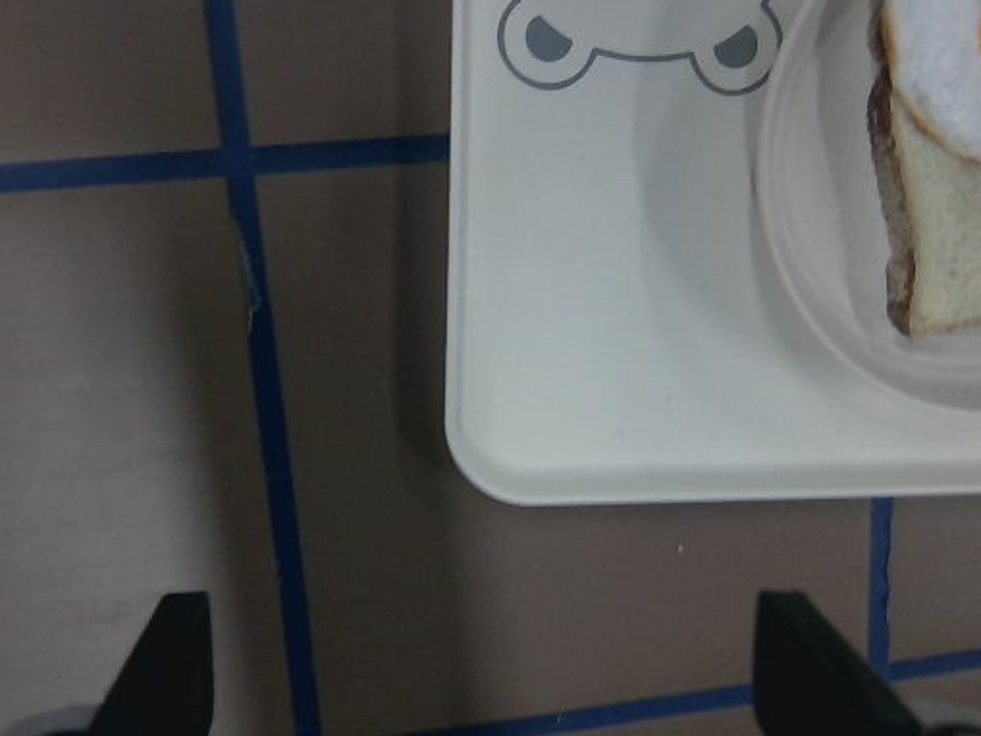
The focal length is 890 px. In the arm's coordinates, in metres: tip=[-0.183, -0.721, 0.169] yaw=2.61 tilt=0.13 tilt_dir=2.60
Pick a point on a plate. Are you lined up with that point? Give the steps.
Plate: at (818, 199)
Spot straight below the gripper: (381, 398)
Error right in the picture ≈ 0.168 m
Error up in the picture ≈ 0.069 m
Picture right, in the arm's axes = (cos(yaw), sin(yaw)) = (cos(2.61), sin(2.61)) = (-0.862, 0.507)
Picture up, in the arm's axes = (-sin(yaw), cos(yaw)) = (-0.507, -0.862)
Move = error right × picture right + error up × picture up = 0.168 × (-0.862, 0.507) + 0.069 × (-0.507, -0.862) = (-0.180, 0.026) m
Target = tip + move = (-0.183, -0.721) + (-0.180, 0.026) = (-0.363, -0.695) m
Length of the move = √((-0.180)² + 0.026²) = 0.182 m
Lined up (within 0.02 m)? 0.182 ≥ 0.02, so no
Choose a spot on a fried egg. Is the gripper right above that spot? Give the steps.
Fried egg: at (951, 41)
Spot straight below the gripper: (381, 398)
Error right in the picture ≈ 0.196 m
Error up in the picture ≈ 0.122 m
Picture right, in the arm's axes = (cos(yaw), sin(yaw)) = (cos(2.61), sin(2.61)) = (-0.862, 0.507)
Picture up, in the arm's axes = (-sin(yaw), cos(yaw)) = (-0.507, -0.862)
Move = error right × picture right + error up × picture up = 0.196 × (-0.862, 0.507) + 0.122 × (-0.507, -0.862) = (-0.231, -0.006) m
Target = tip + move = (-0.183, -0.721) + (-0.231, -0.006) = (-0.414, -0.727) m
Length of the move = √((-0.231)² + (-0.006)²) = 0.231 m
Lined up (within 0.02 m)? 0.231 ≥ 0.02, so no
